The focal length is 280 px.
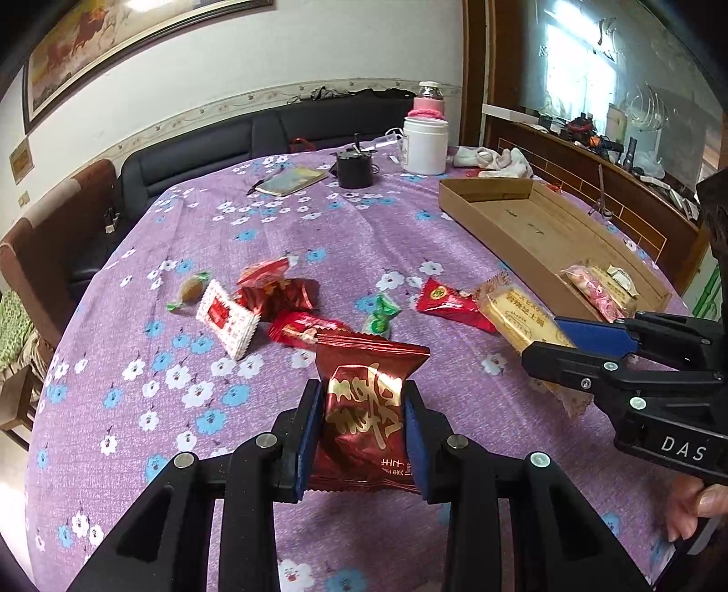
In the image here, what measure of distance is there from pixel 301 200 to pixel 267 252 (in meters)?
0.144

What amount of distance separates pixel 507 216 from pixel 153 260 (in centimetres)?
49.0

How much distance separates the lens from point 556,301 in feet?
0.680

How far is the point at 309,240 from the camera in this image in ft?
0.993

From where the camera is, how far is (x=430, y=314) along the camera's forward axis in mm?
220

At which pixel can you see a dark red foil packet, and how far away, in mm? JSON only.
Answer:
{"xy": [364, 410], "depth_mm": 104}

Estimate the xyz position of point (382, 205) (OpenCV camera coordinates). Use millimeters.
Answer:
(30, -145, 352)

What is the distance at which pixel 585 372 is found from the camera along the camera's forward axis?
0.292 feet

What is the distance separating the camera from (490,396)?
0.553ft

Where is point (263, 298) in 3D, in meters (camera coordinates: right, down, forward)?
(-0.071, -0.012, 0.198)

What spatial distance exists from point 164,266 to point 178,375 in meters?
0.177

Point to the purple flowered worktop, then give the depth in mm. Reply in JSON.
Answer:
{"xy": [364, 237], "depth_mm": 299}

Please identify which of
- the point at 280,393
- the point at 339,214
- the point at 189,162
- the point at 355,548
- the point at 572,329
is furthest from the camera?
the point at 189,162

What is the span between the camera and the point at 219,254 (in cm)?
29.6

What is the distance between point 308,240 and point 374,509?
26.9 cm

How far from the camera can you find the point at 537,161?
90.2 centimetres

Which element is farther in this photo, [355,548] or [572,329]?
[572,329]

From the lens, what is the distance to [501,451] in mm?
140

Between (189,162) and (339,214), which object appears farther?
(189,162)
